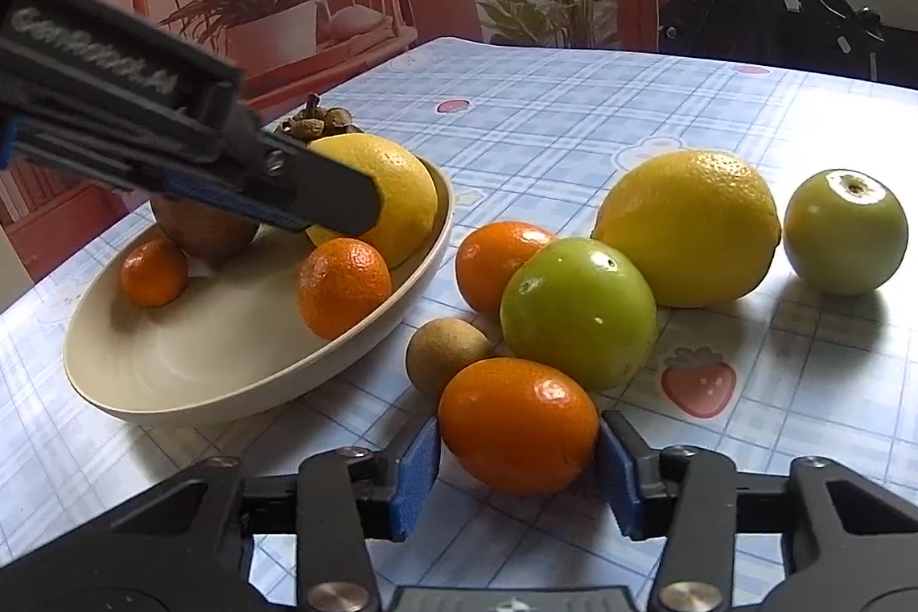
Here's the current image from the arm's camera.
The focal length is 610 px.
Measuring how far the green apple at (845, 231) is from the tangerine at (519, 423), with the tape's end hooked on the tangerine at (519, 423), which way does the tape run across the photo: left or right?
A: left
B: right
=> B
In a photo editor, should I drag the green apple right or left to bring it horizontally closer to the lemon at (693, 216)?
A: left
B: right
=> A
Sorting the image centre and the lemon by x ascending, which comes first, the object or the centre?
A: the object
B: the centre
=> B
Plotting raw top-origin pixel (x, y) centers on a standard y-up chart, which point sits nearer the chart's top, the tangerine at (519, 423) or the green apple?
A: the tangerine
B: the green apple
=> A
